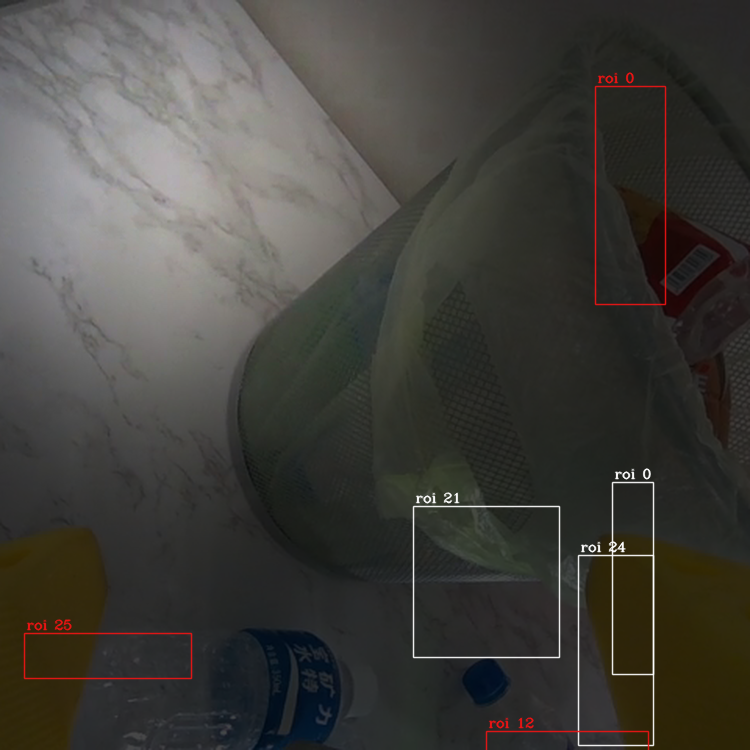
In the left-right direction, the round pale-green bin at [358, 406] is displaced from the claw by 0.5 centimeters to the right.
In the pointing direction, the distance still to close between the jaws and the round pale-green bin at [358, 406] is 19.9 centimeters.
